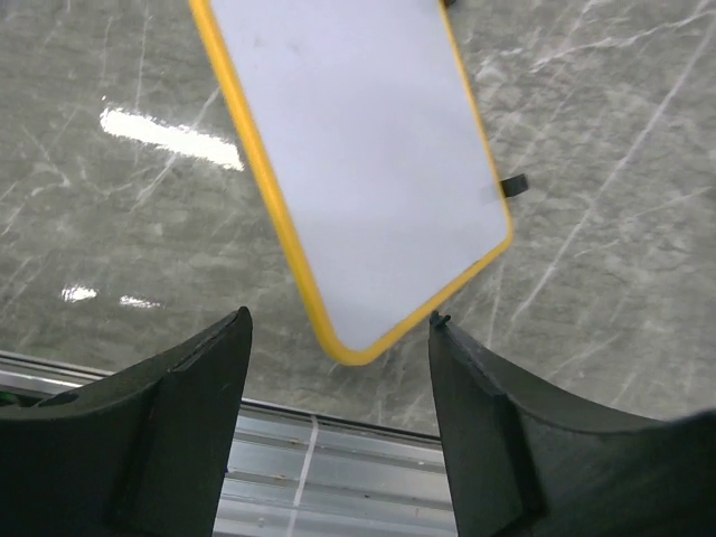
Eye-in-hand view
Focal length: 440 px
Between the point at [145, 448] and the point at [56, 27], the one that lies farther from the camera is the point at [56, 27].
Between the point at [33, 411] and the point at [449, 344], the one that lies farther from the camera is the point at [449, 344].
Between the point at [421, 224] and the point at [254, 234], the one that lies farther from the camera is the point at [254, 234].
